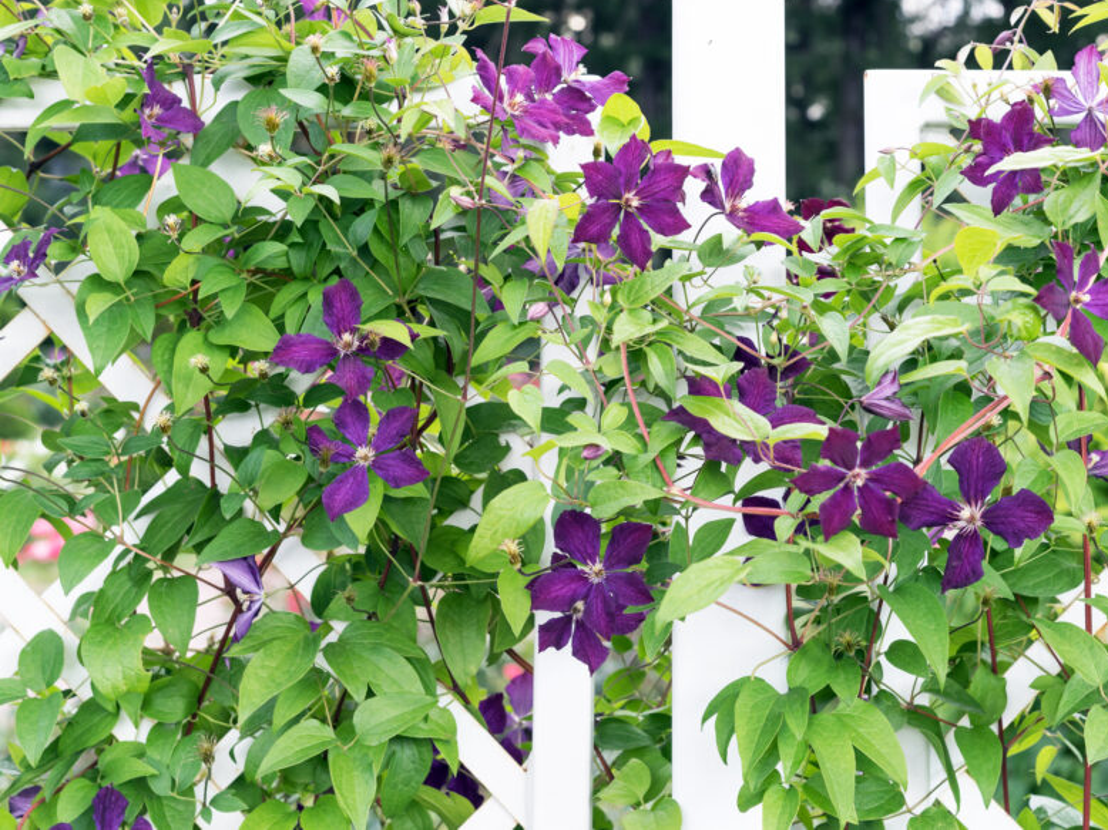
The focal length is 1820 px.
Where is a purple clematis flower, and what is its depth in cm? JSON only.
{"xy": [591, 585], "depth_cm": 144.3}
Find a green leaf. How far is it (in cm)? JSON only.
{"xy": [907, 342], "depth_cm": 129.8}
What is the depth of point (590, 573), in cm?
144.3
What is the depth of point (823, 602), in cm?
147.5
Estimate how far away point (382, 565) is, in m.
1.546
